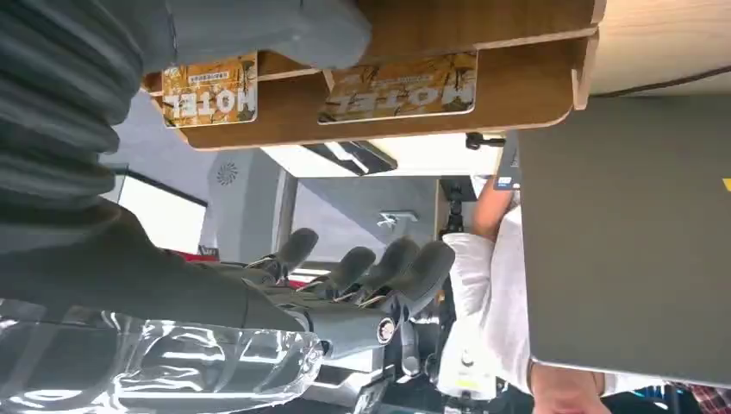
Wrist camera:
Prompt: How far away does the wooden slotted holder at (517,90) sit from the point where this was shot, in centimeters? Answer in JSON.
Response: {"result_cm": 15.7}

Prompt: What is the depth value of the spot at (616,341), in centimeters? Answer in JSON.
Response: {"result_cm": 22.7}

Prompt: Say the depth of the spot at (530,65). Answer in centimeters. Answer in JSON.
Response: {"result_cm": 15.8}

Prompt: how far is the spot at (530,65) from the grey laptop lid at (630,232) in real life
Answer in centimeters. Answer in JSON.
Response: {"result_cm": 17.7}

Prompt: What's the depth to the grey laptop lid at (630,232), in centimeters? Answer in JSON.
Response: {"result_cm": 26.4}

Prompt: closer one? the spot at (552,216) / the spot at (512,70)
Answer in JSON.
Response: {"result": "spot at (512,70)"}

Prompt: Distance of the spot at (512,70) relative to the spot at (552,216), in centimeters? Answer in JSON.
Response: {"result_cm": 16.0}

